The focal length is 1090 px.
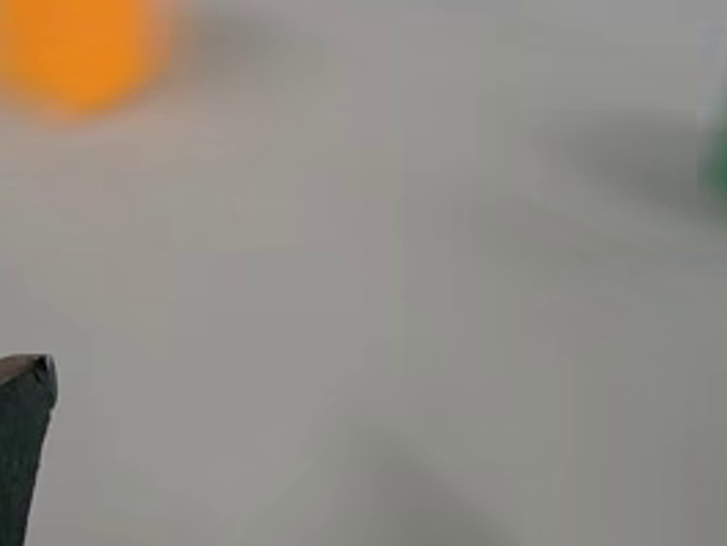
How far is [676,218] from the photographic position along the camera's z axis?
0.715 feet

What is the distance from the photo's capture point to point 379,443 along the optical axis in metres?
0.159

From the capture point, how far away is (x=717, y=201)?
0.736ft

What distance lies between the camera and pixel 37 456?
0.096 meters

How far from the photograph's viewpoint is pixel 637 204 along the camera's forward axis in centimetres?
22.0

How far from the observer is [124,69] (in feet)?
0.768
